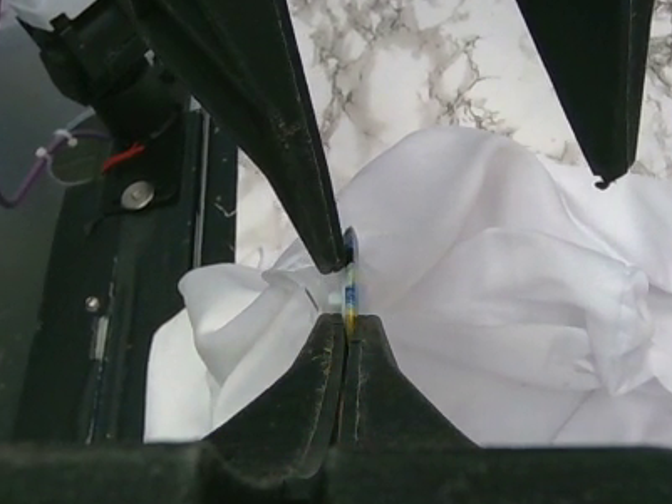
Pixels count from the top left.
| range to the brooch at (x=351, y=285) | 14.9 centimeters |
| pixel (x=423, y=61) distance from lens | 56.4 centimeters |
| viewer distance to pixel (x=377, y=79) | 56.7 centimeters |
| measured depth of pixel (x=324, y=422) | 8.7 centimeters |
